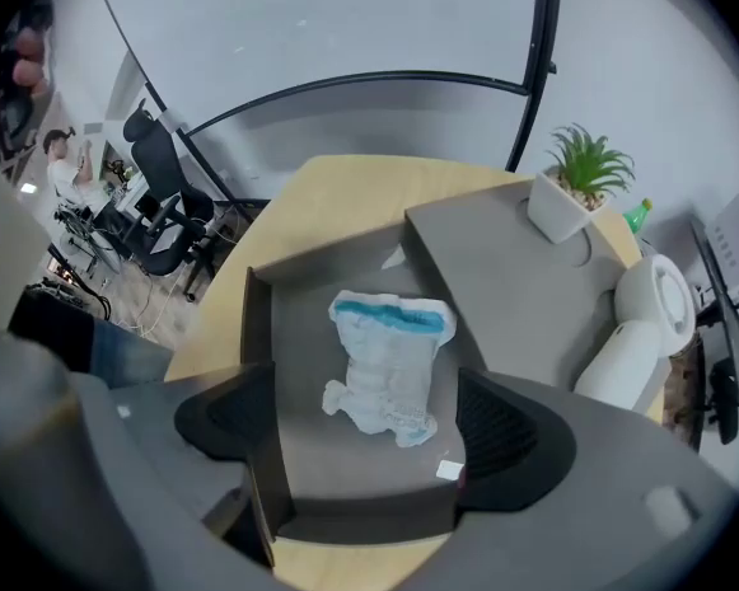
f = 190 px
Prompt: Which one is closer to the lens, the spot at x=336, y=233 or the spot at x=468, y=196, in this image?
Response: the spot at x=468, y=196

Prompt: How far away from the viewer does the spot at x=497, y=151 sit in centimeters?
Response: approx. 52 cm

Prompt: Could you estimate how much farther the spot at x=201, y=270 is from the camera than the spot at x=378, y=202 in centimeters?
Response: approx. 118 cm

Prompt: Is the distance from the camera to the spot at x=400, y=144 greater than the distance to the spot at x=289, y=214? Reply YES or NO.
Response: YES

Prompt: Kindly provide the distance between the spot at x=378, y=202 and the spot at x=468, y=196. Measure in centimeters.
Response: approx. 12 cm

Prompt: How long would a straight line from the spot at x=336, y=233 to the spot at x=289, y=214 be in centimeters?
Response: approx. 9 cm

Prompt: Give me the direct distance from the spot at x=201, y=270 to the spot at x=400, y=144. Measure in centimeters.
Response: approx. 188 cm

